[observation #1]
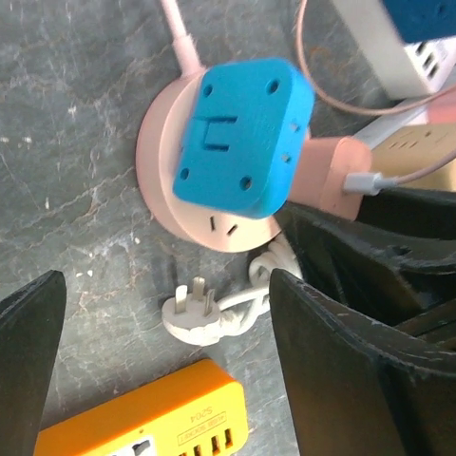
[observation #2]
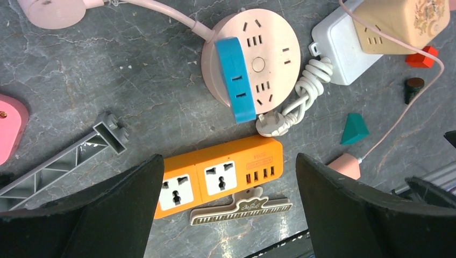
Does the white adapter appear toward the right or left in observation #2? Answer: right
